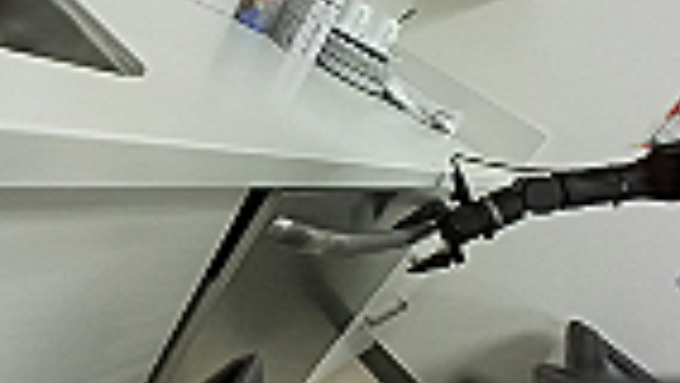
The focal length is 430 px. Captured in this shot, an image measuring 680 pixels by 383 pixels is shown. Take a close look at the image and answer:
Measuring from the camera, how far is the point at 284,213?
49.6cm

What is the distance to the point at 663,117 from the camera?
4.111 feet

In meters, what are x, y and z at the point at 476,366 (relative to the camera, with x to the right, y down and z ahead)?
(0.458, 0.590, 1.491)

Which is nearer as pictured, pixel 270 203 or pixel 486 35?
pixel 270 203

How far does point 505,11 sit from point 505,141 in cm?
42.7

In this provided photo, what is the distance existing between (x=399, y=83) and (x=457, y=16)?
0.40 meters

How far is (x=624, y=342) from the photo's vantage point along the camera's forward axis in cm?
129.1

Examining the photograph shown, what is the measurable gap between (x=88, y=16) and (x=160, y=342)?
1.281 ft

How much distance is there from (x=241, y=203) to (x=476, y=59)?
126.2 cm

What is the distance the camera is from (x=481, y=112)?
1.47 metres

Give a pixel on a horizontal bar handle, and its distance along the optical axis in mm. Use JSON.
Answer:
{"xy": [318, 241], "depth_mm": 533}

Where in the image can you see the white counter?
(170, 141)

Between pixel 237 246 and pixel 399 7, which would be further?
pixel 399 7

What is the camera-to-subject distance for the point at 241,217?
1.648ft

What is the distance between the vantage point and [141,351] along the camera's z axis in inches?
20.34

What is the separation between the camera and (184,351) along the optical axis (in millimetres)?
561

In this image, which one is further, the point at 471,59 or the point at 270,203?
the point at 471,59

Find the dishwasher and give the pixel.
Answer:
(275, 313)

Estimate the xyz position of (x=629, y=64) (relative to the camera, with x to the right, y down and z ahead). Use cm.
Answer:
(83.8, -36.9, 128.7)

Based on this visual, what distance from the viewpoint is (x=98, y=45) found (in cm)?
44.5
